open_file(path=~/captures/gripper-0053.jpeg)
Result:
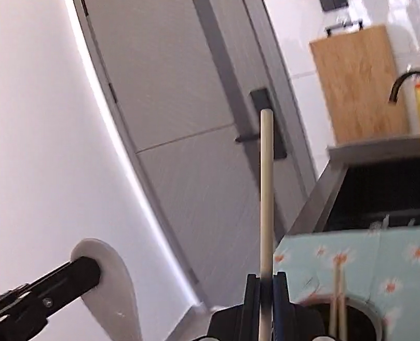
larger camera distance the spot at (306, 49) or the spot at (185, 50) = spot at (185, 50)
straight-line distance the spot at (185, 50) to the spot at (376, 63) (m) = 0.73
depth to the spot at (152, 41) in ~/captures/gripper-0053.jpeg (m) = 1.29
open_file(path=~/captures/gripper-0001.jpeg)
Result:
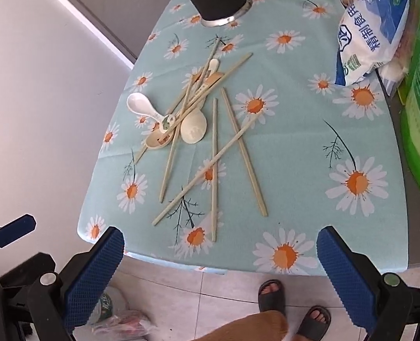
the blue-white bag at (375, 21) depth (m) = 0.18
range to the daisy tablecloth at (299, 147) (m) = 0.24
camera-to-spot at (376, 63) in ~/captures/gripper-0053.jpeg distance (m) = 0.84
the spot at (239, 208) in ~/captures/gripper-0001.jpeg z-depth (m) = 0.25
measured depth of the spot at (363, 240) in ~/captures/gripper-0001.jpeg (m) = 0.17
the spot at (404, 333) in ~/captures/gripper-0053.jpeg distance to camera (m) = 0.33
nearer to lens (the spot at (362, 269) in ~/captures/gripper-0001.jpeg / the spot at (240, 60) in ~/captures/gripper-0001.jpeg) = spot at (362, 269) in ~/captures/gripper-0001.jpeg
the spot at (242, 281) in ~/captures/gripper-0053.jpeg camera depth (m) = 1.61
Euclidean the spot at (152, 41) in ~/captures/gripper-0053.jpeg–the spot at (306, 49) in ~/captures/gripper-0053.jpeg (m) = 0.67
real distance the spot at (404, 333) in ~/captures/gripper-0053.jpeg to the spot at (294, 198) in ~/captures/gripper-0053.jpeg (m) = 0.92
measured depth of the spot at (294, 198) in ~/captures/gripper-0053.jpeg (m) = 1.24
